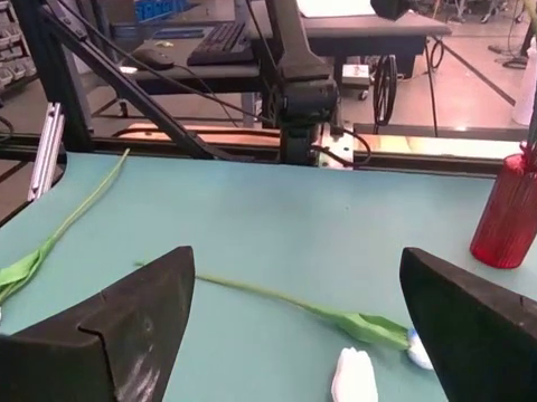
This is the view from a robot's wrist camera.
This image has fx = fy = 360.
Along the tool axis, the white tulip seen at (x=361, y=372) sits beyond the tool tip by 10.8 centimetres.
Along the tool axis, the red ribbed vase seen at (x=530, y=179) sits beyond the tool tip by 21.7 centimetres.
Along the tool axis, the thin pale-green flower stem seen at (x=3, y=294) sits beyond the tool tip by 21.0 centimetres.
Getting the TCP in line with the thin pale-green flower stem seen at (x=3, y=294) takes 27.5 centimetres left and 15.7 centimetres down.
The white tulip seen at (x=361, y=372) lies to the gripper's right.
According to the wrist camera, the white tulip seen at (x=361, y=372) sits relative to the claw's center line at 15.2 centimetres down.
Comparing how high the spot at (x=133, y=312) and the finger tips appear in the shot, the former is lower.
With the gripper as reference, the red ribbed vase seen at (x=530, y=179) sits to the right.
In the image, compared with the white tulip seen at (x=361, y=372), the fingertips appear higher.
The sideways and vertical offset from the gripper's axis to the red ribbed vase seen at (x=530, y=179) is 22.9 centimetres right and 3.8 centimetres down.
